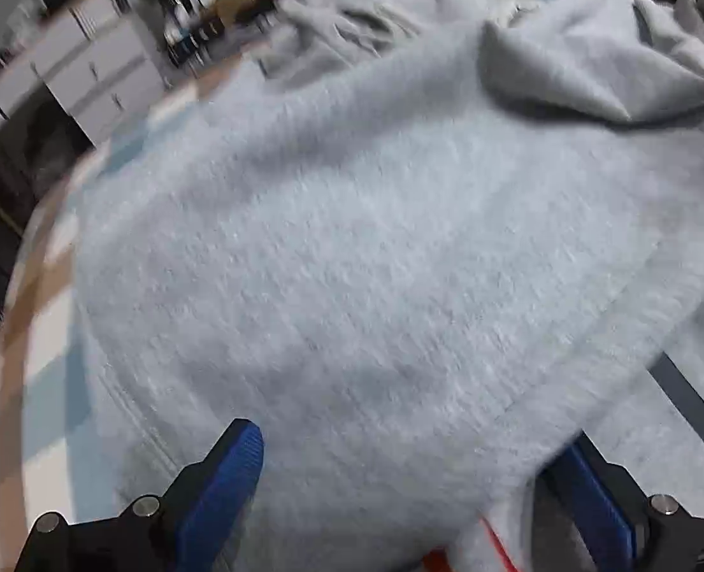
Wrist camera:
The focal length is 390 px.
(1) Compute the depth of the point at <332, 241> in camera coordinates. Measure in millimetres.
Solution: About 148 millimetres
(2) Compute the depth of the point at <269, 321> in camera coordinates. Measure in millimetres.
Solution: About 137 millimetres
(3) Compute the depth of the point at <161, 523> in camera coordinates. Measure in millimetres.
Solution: About 67 millimetres
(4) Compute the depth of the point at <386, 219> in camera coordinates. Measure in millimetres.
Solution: About 150 millimetres
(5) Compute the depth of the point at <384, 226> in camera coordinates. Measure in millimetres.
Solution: About 149 millimetres
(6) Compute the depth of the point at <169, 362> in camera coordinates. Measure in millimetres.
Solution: About 140 millimetres
